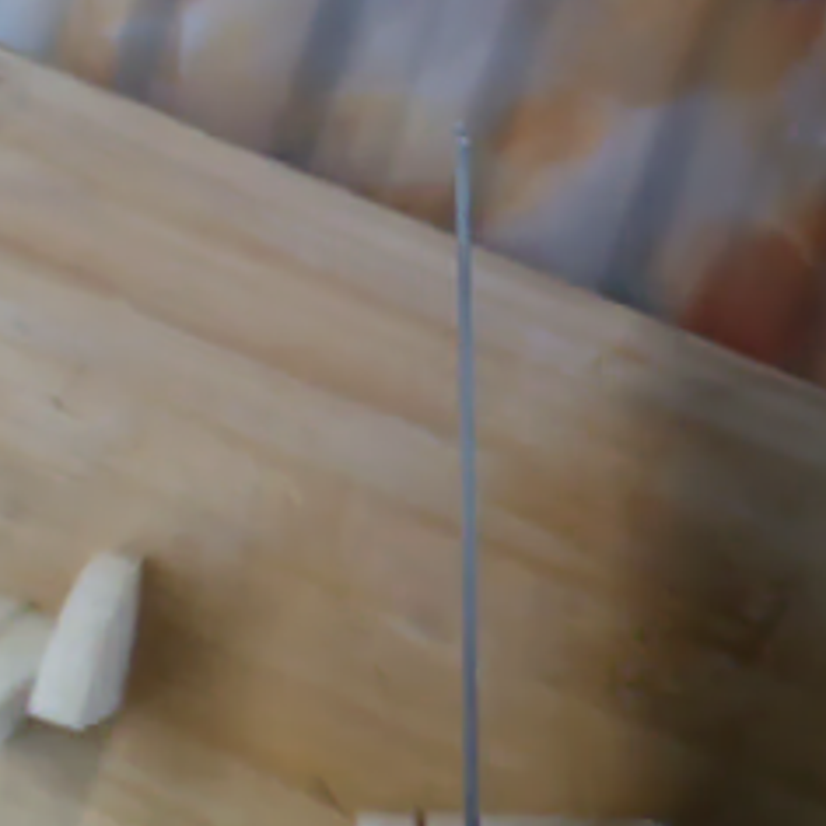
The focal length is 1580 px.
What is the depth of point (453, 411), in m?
0.325
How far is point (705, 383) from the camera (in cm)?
32.2
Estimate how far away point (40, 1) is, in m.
0.352
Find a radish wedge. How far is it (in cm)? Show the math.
Position in the image: (89, 652)
Edge pixels: (65, 727), (122, 558)
Apparent span = sqrt((122 - 65)^2 + (727 - 558)^2) = 178 px
True span: about 3.6 cm
Depth = focal length * true span / apparent span = 1580 * 3.6 / 178 = 32.0 cm
